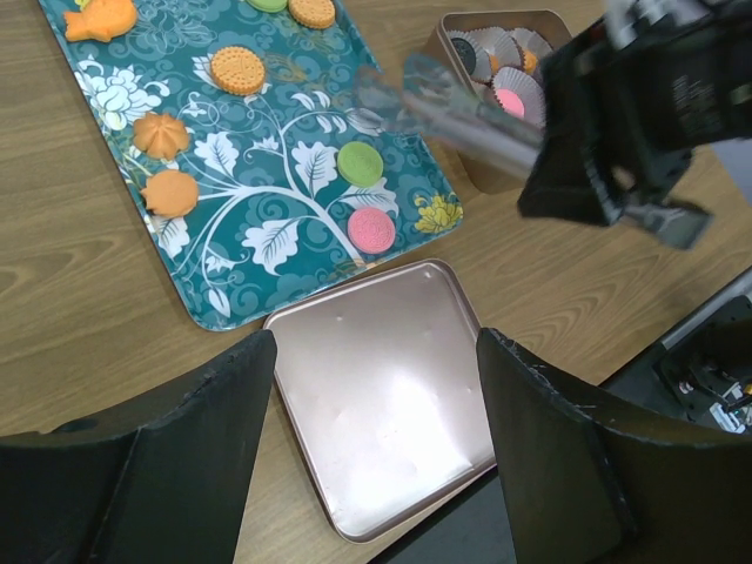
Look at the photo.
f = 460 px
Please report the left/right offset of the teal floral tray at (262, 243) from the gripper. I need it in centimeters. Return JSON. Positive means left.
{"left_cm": 9.3}
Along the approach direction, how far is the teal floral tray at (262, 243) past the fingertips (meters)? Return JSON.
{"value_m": 0.182}
